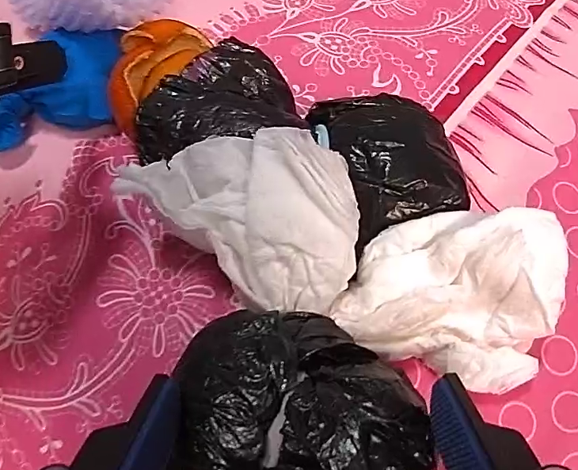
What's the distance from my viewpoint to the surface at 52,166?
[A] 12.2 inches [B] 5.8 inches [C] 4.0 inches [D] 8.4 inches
D

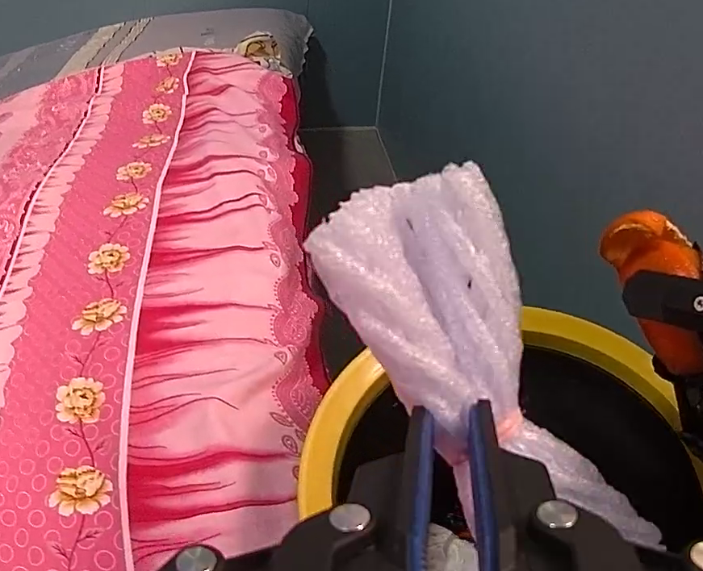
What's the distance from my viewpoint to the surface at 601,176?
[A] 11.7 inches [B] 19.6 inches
B

